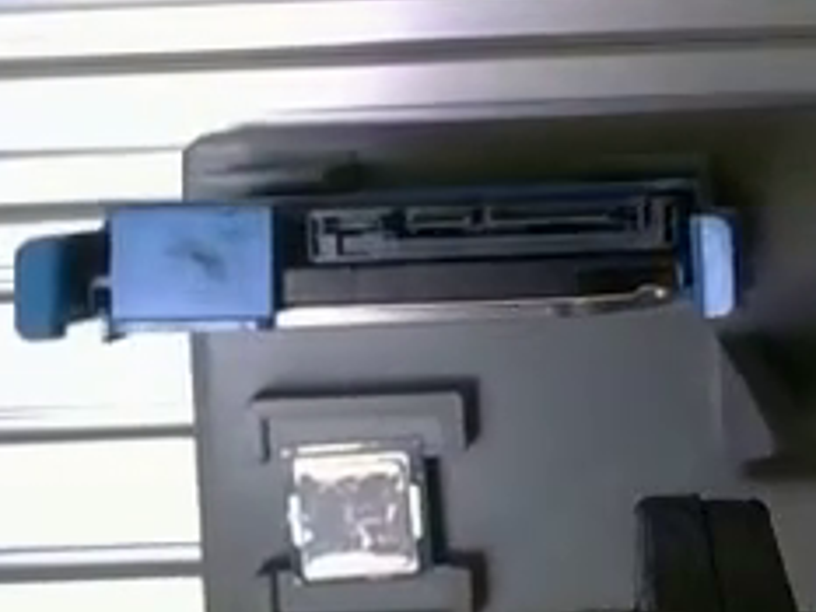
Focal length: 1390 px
How much jaw opening does the square silver processor located at <358, 498> require? Answer in a sentence.
The square silver processor located at <358, 498> has a width of 3.5cm.
How far is the square silver processor located at <358, 498> from me, looking through this camera? Answer in a sentence.
The image puts the square silver processor located at <358, 498> at a depth of 36.3cm.
